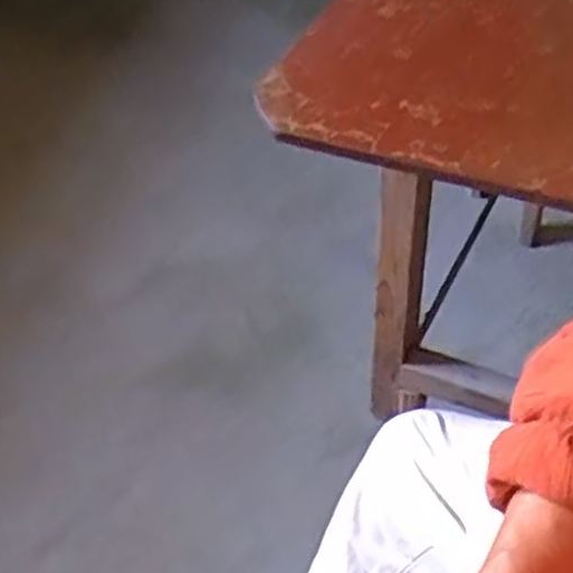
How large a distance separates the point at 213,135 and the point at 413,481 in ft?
2.912

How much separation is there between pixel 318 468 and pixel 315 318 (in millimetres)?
289

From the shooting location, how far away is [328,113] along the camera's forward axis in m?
0.613

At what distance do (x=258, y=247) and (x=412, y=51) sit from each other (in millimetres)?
787

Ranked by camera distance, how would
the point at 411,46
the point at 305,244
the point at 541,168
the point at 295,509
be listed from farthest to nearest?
the point at 305,244
the point at 295,509
the point at 411,46
the point at 541,168

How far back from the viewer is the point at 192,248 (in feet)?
4.443

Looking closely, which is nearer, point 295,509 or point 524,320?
point 295,509

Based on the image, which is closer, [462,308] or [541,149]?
[541,149]

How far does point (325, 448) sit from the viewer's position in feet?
3.705

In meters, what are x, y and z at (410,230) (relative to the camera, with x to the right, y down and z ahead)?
(0.110, -0.049, 0.739)

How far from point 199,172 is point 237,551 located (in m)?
0.605

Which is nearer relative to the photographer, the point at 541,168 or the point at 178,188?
the point at 541,168

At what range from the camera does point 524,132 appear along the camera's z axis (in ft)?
1.925

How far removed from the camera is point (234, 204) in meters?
1.406

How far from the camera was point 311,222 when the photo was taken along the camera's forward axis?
4.890ft

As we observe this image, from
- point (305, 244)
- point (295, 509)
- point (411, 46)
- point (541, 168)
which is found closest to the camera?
point (541, 168)

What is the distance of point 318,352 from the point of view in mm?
1270

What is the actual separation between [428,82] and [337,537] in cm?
39.2

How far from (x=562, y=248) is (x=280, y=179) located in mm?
499

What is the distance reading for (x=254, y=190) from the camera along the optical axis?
1.438m

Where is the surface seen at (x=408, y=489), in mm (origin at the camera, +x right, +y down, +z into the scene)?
(98, 164, 663)

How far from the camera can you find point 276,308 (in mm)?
1354

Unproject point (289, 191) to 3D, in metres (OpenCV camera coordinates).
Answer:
(0.008, -0.164, 1.479)
